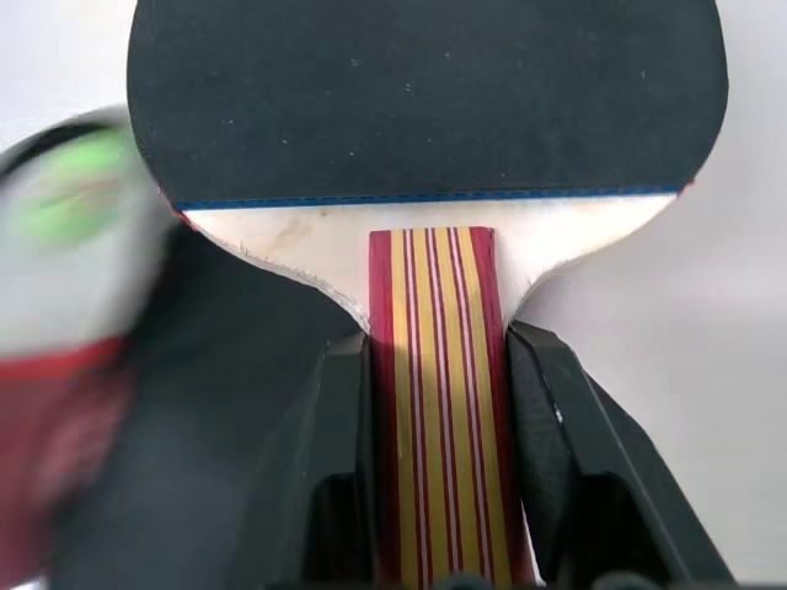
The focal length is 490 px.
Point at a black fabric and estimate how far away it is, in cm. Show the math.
Location: (266, 101)
Edge pixels: (129, 103), (724, 103)
Size in pixels = 724 - 129 = 595 px
True size ≈ 14.1 cm
Depth = focal length · true size / size in pixels = 490 · 14.1 / 595 = 11.6 cm
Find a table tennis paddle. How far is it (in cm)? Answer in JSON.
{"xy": [406, 156], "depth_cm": 10.9}
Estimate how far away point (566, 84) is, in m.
0.11
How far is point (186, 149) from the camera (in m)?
0.11
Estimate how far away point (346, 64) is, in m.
0.12
